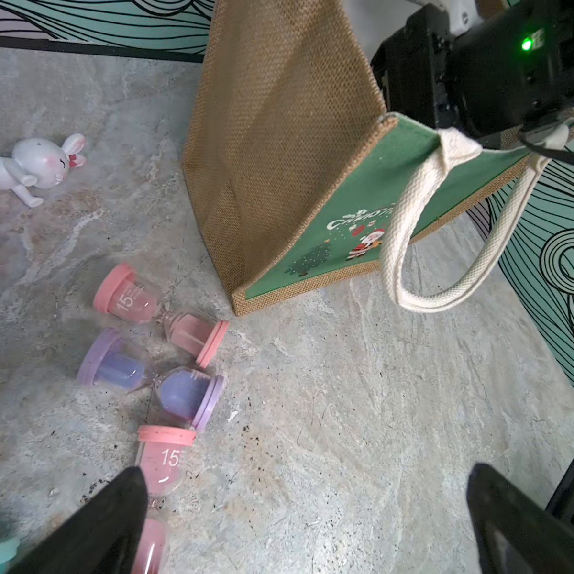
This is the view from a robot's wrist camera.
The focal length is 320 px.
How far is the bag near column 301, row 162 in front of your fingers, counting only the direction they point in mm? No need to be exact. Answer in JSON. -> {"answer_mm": 151}
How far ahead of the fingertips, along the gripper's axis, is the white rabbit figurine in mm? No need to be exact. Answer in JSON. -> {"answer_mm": 224}
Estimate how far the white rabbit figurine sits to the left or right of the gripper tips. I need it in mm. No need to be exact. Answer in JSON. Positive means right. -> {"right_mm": -222}
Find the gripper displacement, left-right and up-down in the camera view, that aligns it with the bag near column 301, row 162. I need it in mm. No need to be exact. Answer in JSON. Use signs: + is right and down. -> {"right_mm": -3, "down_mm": -66}
